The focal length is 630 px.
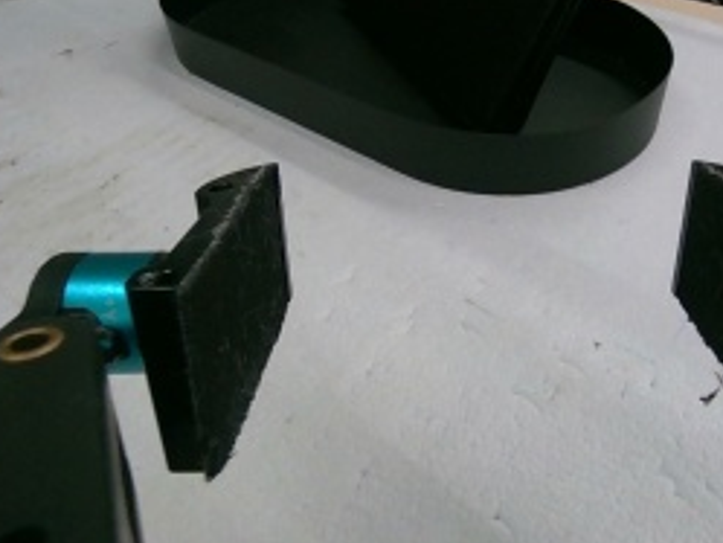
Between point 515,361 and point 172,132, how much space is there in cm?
20.3

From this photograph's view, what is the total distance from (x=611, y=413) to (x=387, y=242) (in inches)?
4.03

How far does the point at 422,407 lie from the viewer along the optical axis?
18.9 centimetres

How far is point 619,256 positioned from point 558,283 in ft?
0.090

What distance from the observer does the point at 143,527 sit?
0.174 m

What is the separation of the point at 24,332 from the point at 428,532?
4.69 inches

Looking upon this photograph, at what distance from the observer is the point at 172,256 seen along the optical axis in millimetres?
84

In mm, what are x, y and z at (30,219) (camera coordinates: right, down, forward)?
(-135, -22, 274)

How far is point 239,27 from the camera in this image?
1.269 feet

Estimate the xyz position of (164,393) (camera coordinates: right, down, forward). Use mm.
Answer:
(-24, 15, 81)

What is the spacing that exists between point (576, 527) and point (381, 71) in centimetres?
25.0

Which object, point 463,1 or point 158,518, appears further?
point 463,1

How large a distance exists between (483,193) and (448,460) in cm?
11.8

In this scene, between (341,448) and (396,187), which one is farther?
(396,187)

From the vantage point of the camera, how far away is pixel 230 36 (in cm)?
37.9

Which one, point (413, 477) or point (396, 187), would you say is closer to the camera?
point (413, 477)

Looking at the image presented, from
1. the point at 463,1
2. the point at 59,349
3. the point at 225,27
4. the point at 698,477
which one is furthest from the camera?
the point at 225,27

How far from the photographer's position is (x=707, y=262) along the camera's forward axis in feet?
0.316

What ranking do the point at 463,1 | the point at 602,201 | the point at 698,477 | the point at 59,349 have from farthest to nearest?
1. the point at 463,1
2. the point at 602,201
3. the point at 698,477
4. the point at 59,349

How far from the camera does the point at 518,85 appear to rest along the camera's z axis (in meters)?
0.258

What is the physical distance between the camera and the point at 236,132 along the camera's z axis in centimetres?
30.6

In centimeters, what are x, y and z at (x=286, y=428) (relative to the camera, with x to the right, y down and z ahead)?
(-2.1, 4.6, 19.0)

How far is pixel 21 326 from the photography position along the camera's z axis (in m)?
0.078
